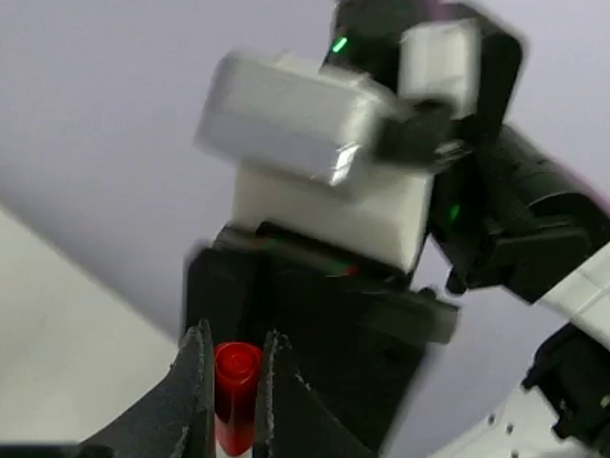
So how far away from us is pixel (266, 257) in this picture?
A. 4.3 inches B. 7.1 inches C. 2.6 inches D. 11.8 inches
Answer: B
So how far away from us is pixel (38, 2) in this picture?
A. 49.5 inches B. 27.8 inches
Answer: B
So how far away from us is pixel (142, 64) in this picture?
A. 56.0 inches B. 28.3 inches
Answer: B
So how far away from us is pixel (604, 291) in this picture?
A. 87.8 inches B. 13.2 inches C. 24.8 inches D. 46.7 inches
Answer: B
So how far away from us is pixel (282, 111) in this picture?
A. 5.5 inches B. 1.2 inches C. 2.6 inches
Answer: A
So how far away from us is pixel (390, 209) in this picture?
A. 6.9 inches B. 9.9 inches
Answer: A
